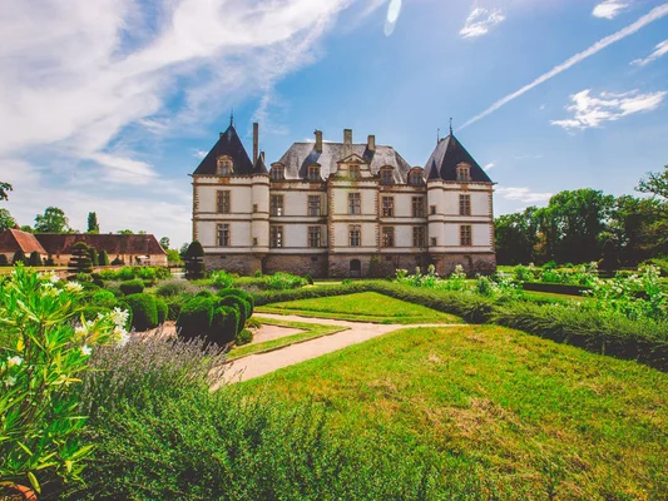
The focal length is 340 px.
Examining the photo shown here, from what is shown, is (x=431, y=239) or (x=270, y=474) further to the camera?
(x=431, y=239)

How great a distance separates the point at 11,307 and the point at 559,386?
6656mm

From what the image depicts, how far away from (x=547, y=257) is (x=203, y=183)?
49.8 metres

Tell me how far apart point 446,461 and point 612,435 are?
214 cm

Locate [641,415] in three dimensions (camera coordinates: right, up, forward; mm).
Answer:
(3969, -2131, 4433)

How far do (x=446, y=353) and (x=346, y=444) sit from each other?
460cm

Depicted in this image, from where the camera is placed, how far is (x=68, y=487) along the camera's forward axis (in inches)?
97.9

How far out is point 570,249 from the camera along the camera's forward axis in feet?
153

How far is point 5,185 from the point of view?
21.5 ft

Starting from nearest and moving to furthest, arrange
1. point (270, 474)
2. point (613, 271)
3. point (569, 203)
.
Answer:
point (270, 474) → point (613, 271) → point (569, 203)

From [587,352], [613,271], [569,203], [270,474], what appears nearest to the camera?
[270,474]

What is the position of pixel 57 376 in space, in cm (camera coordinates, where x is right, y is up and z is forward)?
(-159, -72, 194)

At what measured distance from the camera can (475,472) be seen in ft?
9.67

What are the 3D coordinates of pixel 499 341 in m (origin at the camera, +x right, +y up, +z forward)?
(3.84, -2.11, 7.93)

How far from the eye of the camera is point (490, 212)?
29474 millimetres

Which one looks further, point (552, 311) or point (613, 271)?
point (613, 271)

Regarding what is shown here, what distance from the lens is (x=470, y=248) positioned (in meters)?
29.1

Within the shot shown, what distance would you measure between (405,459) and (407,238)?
27011 millimetres

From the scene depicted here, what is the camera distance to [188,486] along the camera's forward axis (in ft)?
7.61

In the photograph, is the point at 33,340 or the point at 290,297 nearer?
the point at 33,340

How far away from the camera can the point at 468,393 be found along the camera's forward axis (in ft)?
16.8

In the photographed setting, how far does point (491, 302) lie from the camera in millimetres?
10743

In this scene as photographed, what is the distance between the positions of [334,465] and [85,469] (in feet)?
6.27
